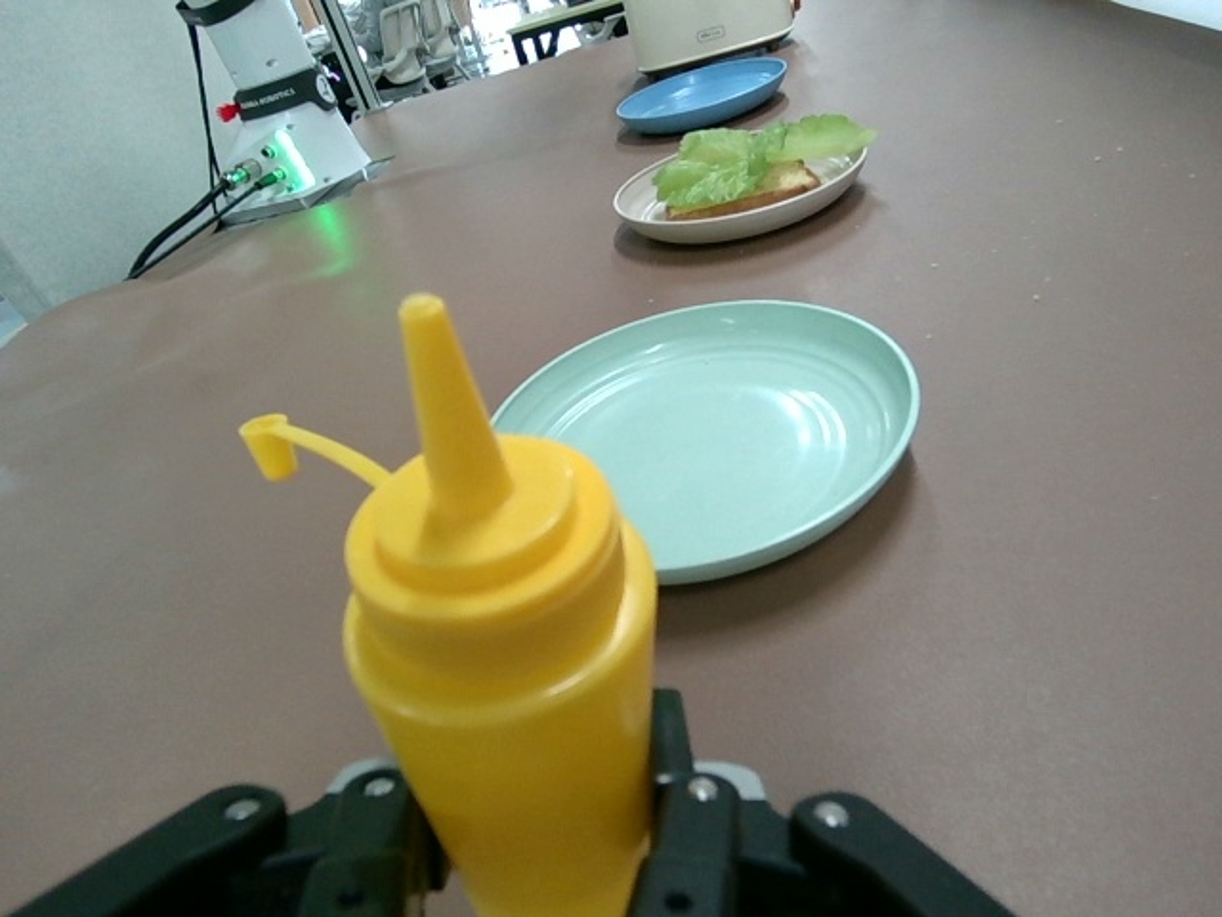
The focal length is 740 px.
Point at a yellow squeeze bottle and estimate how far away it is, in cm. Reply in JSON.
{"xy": [499, 625], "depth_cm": 8.4}
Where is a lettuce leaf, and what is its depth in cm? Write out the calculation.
Location: (718, 167)
Edges: (658, 174), (868, 144)
Apparent size = sqrt((868 - 658)^2 + (174 - 144)^2) = 212 px
Physical size ≈ 15.8 cm
Depth = focal length * physical size / apparent size = 740 * 15.8 / 212 = 55.2 cm
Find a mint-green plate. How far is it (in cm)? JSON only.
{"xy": [745, 425], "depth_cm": 34.9}
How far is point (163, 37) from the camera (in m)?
1.115
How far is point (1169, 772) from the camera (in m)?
0.190
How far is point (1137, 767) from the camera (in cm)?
19.3
